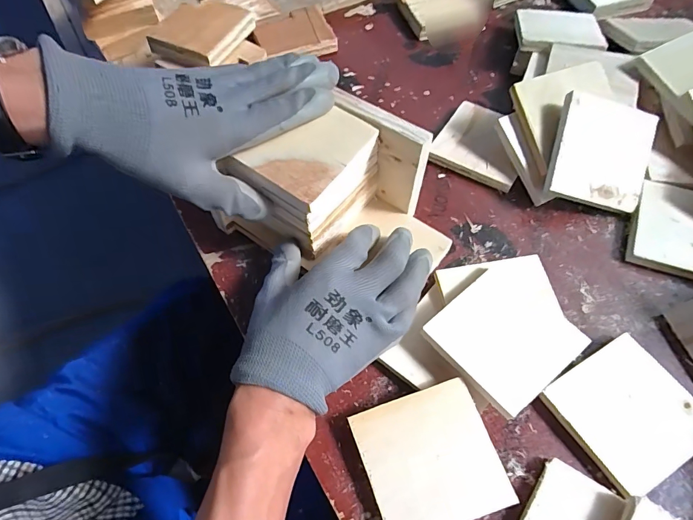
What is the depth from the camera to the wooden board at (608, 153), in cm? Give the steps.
Edges: (614, 101), (588, 206)
Physical size across the line of sight ≈ 10.0 cm
Size in the image = √((614 − 588)² + (206 − 101)²) = 108 px
Focal length ≈ 390 px
Depth = focal length × physical size / size in the image = 390 × 10.0 / 108 = 36.1 cm
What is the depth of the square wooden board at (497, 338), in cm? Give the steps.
Edges: (445, 360), (543, 266)
Physical size across the line of sight ≈ 10.4 cm
Size in the image = √((543 − 445)² + (360 − 266)²) = 136 px
Depth = focal length × physical size / size in the image = 390 × 10.4 / 136 = 29.8 cm
